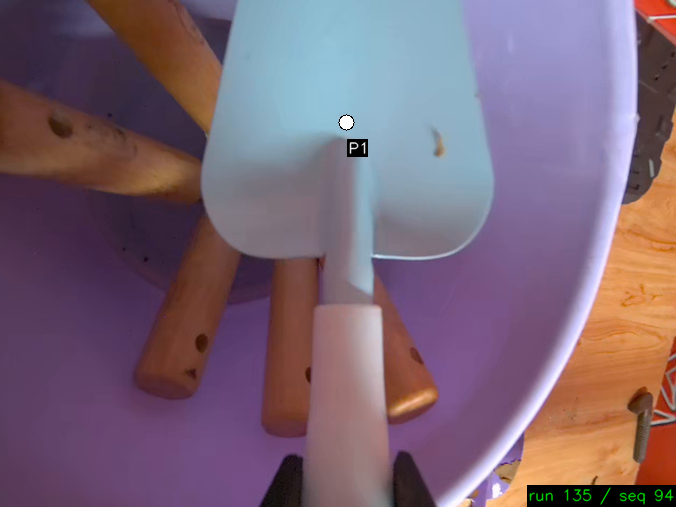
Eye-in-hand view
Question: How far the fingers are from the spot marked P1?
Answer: About 3.6 in straight-line.

